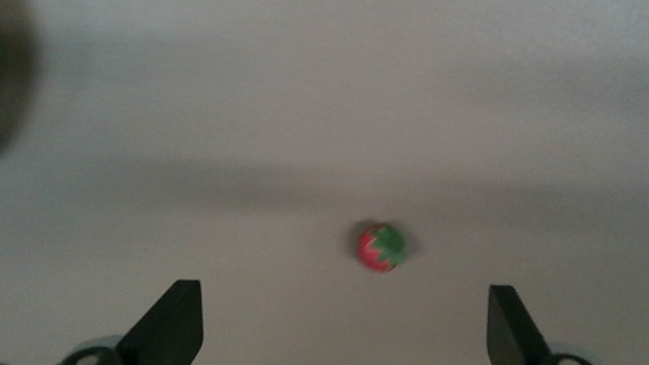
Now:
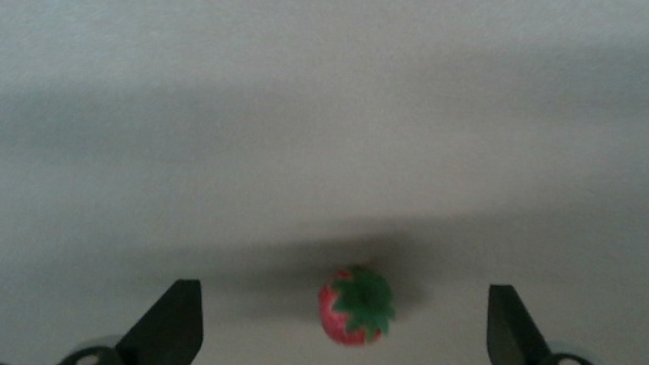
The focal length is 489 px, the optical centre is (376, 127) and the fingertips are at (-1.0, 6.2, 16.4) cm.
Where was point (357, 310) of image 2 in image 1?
[383, 248]
